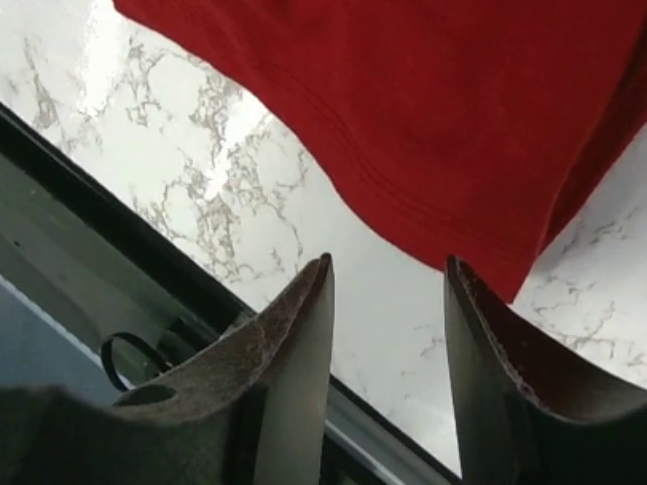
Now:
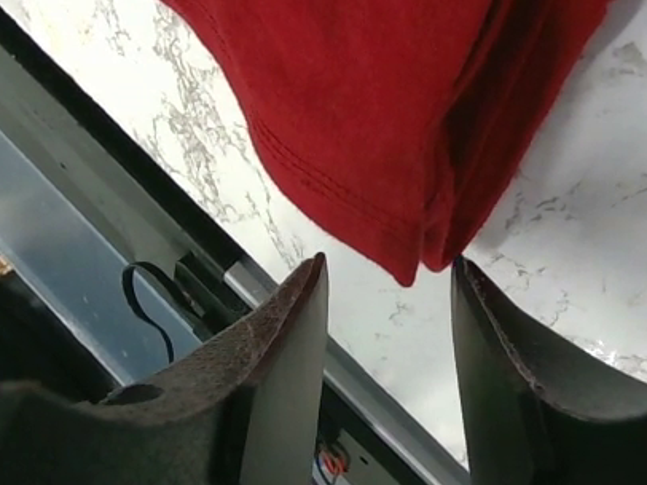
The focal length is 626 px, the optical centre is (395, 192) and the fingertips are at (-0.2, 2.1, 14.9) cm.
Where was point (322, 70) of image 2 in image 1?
[454, 127]
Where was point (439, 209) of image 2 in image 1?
[541, 236]
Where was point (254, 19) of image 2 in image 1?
[385, 86]
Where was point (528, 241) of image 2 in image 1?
[582, 261]
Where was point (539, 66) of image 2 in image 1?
[622, 119]
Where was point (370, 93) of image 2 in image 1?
[505, 143]
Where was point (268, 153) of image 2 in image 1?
[377, 203]
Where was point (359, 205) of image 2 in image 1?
[481, 236]
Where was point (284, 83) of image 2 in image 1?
[410, 138]
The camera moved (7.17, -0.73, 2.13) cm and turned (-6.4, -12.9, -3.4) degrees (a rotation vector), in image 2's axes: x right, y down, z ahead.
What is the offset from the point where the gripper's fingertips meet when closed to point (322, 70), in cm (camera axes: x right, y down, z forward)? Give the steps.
Same point in image 1: (454, 127)
Lens distortion: small
Without the rotation = (454, 127) rotated by (6.4, 12.9, 3.4) degrees = (611, 58)
Shift in x = 611 - 322 = 289 px
Pixels from centre = 611 - 395 = 216 px
Depth = (focal length * move right - pixels from centre * move ahead) / shift = (626 * 7.17 - 216 * 2.13) / 289 = (4488.42 - 460.08) / 289 = 4028.34 / 289 = 13.9 cm
Right of the camera = (x - centre x) * depth / focal length = (322 - 395) * 13.9 / 626 = -1.6 cm
Down from the camera = (y - centre y) * depth / focal length = (70 - 192) * 13.9 / 626 = -2.7 cm
From the fingertips = (right, down, depth) - fingertips = (-1.6, -2.7, 13.9) - (-0.2, 2.1, 14.9) = (-1.4, -4.8, -1.0) cm
Between the fingers? no
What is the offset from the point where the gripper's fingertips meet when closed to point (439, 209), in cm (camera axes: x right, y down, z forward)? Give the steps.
Same point in image 1: (541, 236)
Lens distortion: small
Without the rotation = (541, 236) rotated by (6.4, 12.9, 3.4) degrees = (699, 180)
Shift in x = 699 - 439 = 260 px
Pixels from centre = 699 - 395 = 304 px
Depth = (focal length * move right - pixels from centre * move ahead) / shift = (626 * 7.17 - 304 * 2.13) / 260 = (4488.42 - 647.52) / 260 = 3840.9 / 260 = 14.8 cm
Right of the camera = (x - centre x) * depth / focal length = (439 - 395) * 14.8 / 626 = 1.0 cm
Down from the camera = (y - centre y) * depth / focal length = (209 - 192) * 14.8 / 626 = 0.4 cm
From the fingertips = (right, down, depth) - fingertips = (1.0, 0.4, 14.8) - (-0.2, 2.1, 14.9) = (1.2, -1.7, -0.1) cm
Between the fingers? maybe
